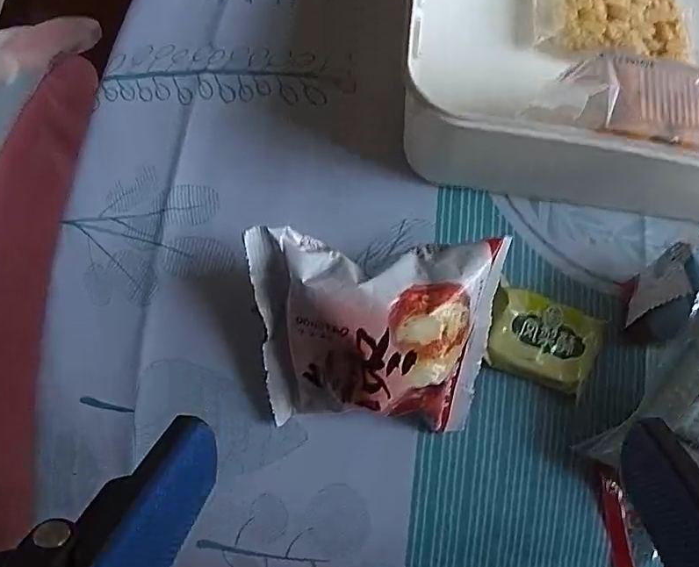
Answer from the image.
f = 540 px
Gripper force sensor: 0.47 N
- Report the depth value at the red-and-white packet at pixel 381,335. I need it in centimeters. No need to be exact. Spell it out.
- Twenty centimetres
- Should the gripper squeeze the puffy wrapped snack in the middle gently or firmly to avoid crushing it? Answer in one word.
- Gently
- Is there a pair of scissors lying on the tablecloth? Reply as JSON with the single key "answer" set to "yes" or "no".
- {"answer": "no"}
- How far do you reckon the red-and-white packet at pixel 381,335 is from the green sachet at pixel 544,340, in centimeters? No need to be exact. Spell it out.
- Nine centimetres
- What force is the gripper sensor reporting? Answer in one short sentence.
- The gripper force sensor reports 0.47 N.
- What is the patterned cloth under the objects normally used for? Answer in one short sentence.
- It is used to cover and protect a table.
- If I drew a straight line from the surface at 244,312 to the surface at 222,192, how long would it be, in centimeters? No need to be exact. Spell it out.
- Six centimetres
